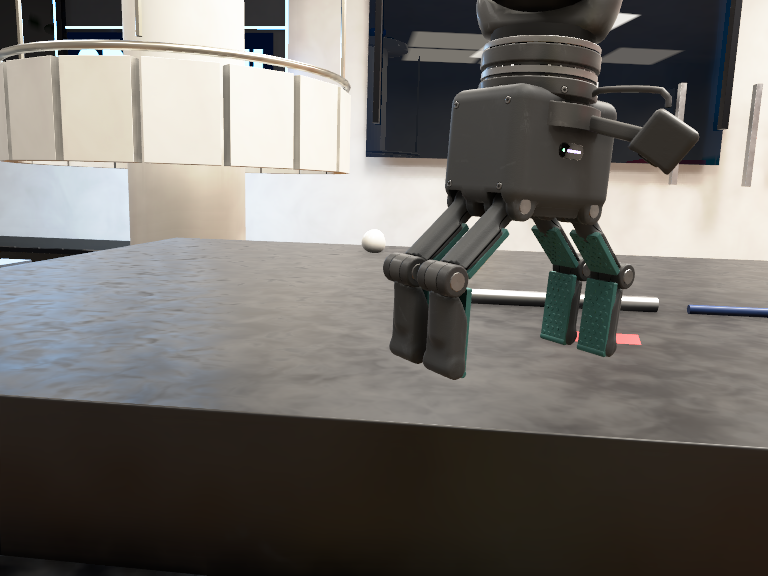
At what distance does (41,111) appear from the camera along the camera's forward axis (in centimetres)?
185.6

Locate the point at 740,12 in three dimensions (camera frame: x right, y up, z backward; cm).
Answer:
(245.8, 189.9, -428.6)

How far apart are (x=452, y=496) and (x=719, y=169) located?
5.022 m

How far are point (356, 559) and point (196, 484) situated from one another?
0.119m

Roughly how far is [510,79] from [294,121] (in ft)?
5.952

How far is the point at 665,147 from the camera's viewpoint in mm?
294

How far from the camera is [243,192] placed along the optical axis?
245.4 cm

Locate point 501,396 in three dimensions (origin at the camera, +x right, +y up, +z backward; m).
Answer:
(0.086, -0.079, -0.453)

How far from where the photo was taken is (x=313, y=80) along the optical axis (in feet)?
6.790

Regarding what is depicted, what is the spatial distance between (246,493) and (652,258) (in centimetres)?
130.7

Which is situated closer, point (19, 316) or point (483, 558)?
point (483, 558)

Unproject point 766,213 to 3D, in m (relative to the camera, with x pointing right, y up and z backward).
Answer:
(2.870, 0.559, -4.664)

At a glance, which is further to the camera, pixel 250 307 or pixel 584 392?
pixel 250 307

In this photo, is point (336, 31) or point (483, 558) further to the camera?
point (336, 31)

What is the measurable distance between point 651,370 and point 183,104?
1649 mm

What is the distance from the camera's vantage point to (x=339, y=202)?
501.3 centimetres

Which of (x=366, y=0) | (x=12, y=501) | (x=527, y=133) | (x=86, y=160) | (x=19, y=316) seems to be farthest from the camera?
(x=366, y=0)

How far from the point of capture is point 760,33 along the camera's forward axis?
4481 mm

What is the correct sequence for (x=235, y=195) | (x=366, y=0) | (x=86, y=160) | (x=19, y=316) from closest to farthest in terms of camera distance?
(x=19, y=316), (x=86, y=160), (x=235, y=195), (x=366, y=0)

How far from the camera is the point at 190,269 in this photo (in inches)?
41.94

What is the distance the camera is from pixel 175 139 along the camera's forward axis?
6.025 ft

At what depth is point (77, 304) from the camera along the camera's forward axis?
74.1 cm

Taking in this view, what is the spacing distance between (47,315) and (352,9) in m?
4.634
